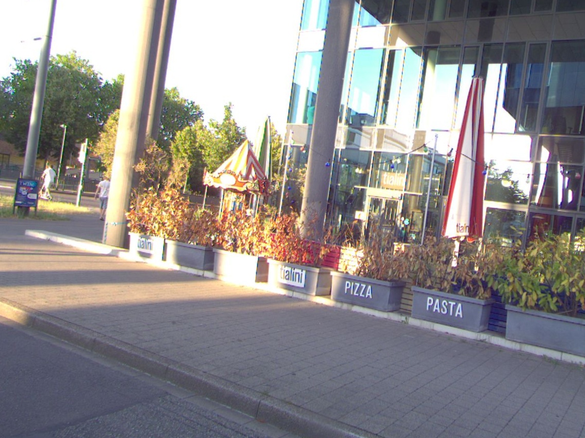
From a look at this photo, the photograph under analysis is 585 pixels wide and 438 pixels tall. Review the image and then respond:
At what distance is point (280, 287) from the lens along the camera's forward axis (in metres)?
8.18

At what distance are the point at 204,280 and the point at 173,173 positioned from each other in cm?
464

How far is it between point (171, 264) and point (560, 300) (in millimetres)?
6756

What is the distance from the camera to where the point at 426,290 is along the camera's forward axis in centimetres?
695

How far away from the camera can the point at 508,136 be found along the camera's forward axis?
47.2 ft

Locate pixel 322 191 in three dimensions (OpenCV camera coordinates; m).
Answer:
(0.72, -0.62, 11.94)

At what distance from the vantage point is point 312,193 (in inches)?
469

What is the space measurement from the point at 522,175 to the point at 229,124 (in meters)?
26.8

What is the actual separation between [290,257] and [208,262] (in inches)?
71.8

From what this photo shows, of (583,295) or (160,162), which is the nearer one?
(583,295)

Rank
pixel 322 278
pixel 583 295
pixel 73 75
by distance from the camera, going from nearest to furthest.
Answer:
1. pixel 583 295
2. pixel 322 278
3. pixel 73 75

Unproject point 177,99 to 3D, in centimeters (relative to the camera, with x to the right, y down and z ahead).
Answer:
(-1688, -1727, 7918)

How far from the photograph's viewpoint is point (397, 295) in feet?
23.5

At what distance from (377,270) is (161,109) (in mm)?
9468

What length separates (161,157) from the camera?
1315 centimetres

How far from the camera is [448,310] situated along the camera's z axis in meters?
6.44

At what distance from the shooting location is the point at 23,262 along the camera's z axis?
891 cm

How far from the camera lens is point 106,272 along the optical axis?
8.83m

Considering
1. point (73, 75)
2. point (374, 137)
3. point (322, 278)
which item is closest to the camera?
point (322, 278)

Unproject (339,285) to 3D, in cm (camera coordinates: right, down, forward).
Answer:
(70, 95, 750)

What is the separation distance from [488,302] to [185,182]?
27.0ft

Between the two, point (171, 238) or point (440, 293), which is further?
point (171, 238)

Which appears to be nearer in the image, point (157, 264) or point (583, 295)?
point (583, 295)
